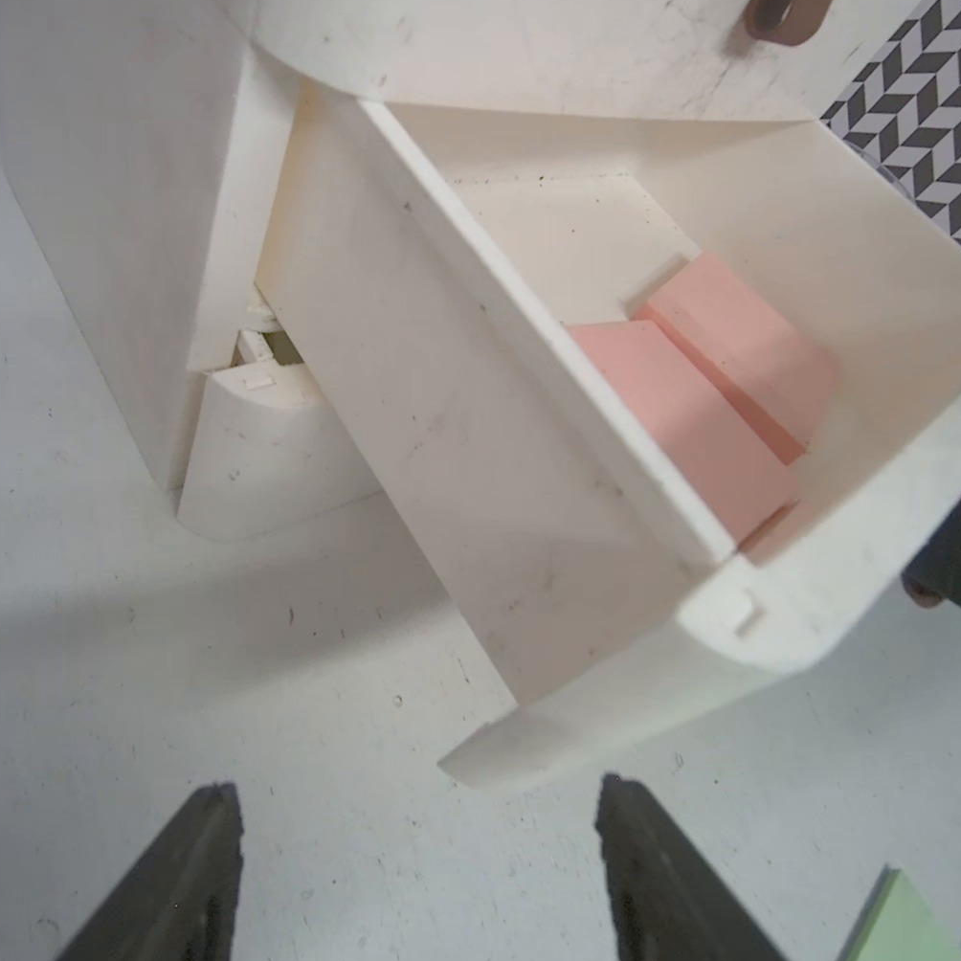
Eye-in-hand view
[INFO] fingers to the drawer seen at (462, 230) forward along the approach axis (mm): 49
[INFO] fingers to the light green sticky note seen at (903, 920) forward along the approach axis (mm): 87
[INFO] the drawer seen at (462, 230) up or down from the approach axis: up
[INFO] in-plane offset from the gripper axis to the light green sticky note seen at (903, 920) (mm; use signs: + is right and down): 211, 200
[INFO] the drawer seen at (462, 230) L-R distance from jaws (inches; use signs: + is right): 0.5
